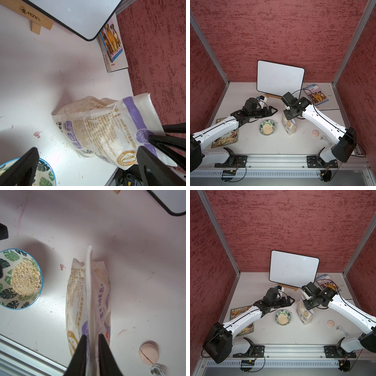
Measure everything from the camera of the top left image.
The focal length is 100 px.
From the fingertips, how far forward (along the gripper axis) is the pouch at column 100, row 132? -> about 6.3 cm
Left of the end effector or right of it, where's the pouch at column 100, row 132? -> right
